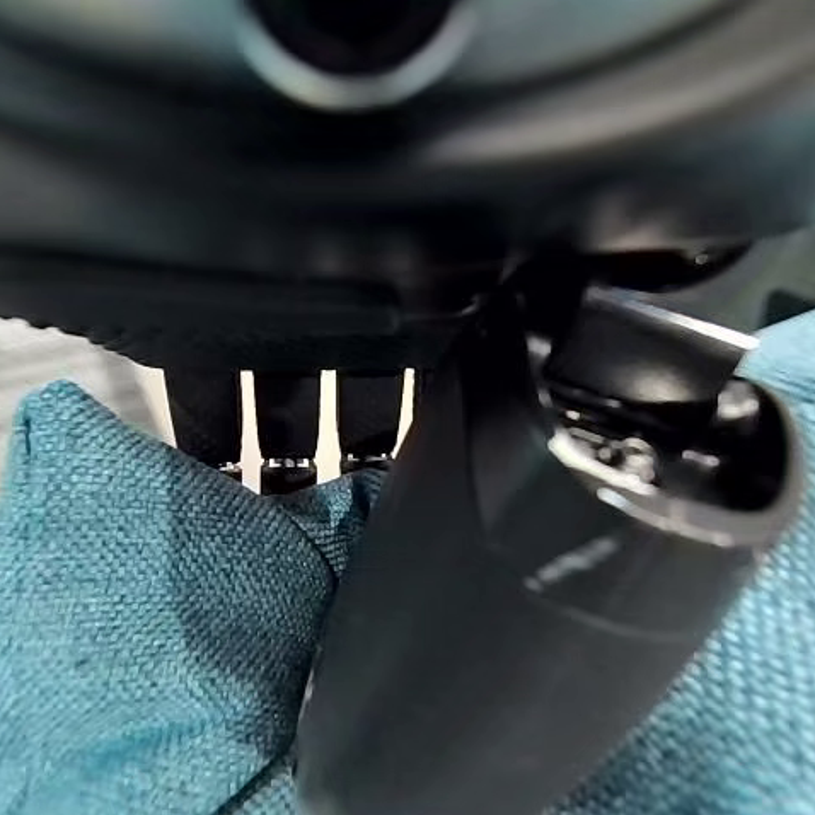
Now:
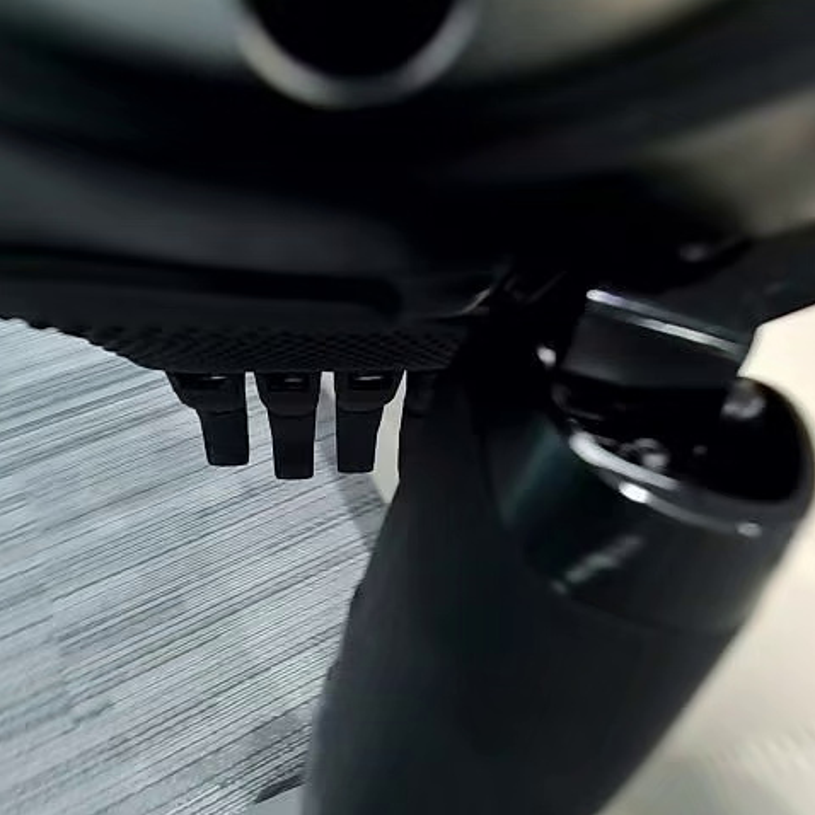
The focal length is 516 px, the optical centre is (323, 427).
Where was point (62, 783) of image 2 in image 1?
out of view
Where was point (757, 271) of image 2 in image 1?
on the gripper
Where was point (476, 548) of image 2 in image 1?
on the gripper
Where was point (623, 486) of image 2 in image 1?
moved
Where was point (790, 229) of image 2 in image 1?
on the gripper
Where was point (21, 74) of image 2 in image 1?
on the gripper
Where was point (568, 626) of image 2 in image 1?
on the gripper
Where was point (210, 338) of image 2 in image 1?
on the gripper
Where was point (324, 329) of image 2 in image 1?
on the gripper
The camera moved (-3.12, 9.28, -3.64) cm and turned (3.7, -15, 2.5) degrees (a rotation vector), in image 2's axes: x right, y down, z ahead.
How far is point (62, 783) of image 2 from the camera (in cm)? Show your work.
Match in image 1: out of view, so can't triangulate
Estimated depth ≈ 55.6 cm
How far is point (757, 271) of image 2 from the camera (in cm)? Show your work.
Match in image 1: it moves with the camera, so can't triangulate
Estimated depth ≈ 5.8 cm
